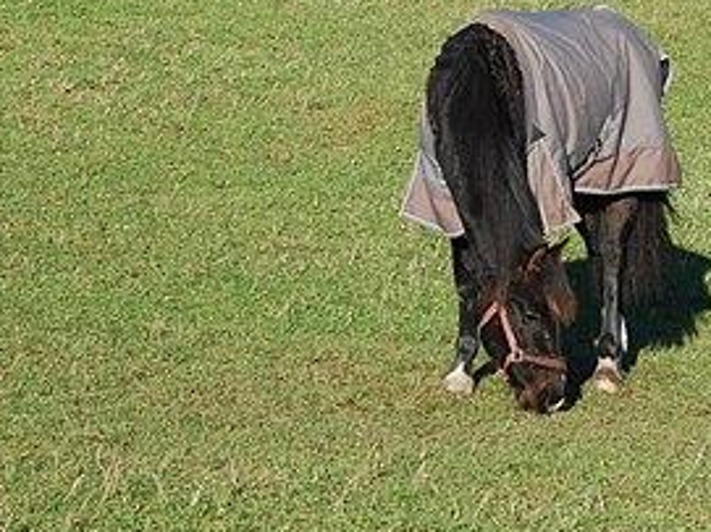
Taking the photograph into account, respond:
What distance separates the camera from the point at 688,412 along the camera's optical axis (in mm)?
9970

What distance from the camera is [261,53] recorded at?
19105 millimetres

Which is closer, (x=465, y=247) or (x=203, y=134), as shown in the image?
(x=465, y=247)

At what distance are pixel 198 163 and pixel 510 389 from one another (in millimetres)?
6425

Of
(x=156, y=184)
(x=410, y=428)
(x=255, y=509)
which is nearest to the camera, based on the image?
(x=255, y=509)

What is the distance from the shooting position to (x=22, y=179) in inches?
603

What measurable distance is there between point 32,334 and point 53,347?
333 mm

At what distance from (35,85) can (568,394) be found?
9426mm

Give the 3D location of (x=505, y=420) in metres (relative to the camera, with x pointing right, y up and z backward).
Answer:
(0.77, -0.80, -9.69)

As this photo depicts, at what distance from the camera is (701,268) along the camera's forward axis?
13126 millimetres

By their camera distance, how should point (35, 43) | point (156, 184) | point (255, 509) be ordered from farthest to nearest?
1. point (35, 43)
2. point (156, 184)
3. point (255, 509)

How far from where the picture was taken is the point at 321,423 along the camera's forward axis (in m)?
9.79

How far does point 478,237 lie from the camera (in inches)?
354

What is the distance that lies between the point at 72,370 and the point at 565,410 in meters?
2.85

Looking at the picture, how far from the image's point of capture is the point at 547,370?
29.6 ft

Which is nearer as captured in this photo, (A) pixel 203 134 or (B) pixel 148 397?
(B) pixel 148 397

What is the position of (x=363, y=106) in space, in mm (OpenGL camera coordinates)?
(72, 1491, -17488)

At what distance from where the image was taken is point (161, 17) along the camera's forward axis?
20.4m

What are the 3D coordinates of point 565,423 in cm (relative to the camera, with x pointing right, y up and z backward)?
(108, -81, -967)

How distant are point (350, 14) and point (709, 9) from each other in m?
4.25

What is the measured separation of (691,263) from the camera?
13308mm

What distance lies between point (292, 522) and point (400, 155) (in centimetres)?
844

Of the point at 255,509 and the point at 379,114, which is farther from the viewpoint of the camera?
the point at 379,114
